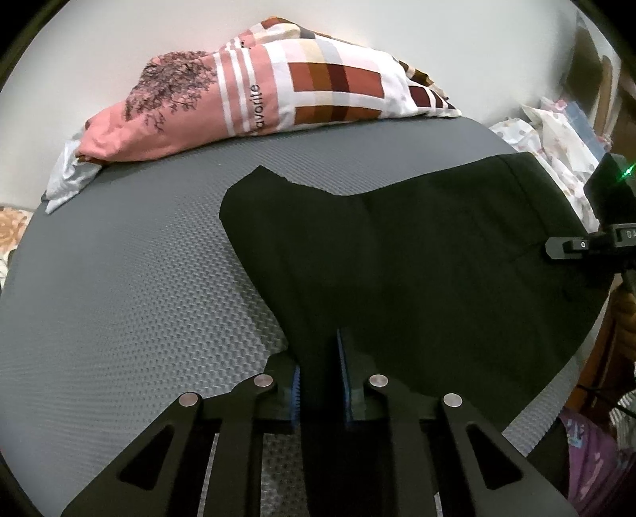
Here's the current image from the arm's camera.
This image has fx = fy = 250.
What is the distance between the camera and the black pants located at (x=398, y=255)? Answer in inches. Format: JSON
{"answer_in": 6.7}
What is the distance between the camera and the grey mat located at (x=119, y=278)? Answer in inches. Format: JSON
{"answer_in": 6.7}
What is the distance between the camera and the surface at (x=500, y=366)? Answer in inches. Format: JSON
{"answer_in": 5.0}
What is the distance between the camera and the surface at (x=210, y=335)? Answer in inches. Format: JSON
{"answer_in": 6.1}
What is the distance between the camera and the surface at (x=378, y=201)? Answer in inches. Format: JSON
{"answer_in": 7.7}
